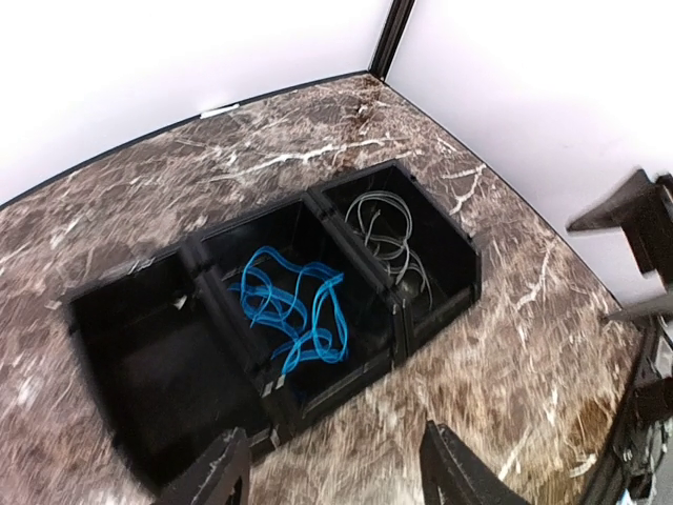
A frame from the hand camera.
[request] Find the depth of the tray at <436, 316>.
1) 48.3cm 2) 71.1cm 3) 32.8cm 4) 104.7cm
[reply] 3
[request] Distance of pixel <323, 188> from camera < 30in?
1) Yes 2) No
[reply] 1
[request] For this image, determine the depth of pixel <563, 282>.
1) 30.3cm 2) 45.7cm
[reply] 2
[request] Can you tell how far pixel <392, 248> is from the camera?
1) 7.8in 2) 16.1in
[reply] 2
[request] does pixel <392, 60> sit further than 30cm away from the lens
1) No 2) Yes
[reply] 2
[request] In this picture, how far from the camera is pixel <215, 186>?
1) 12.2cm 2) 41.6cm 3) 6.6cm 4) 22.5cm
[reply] 2
